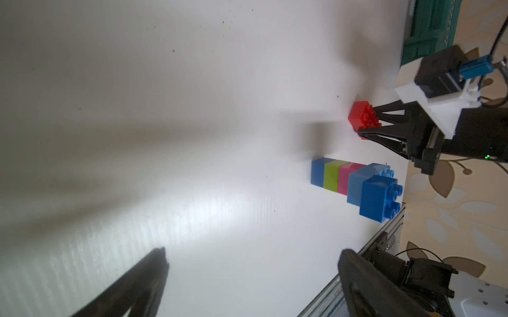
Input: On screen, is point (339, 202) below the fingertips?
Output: no
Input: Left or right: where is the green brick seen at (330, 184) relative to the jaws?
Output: right
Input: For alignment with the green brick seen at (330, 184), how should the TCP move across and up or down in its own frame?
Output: right: 9.7 cm; down: 4.0 cm
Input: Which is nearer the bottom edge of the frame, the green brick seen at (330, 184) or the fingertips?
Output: the fingertips
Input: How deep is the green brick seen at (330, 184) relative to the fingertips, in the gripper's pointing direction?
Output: ~12.1 cm
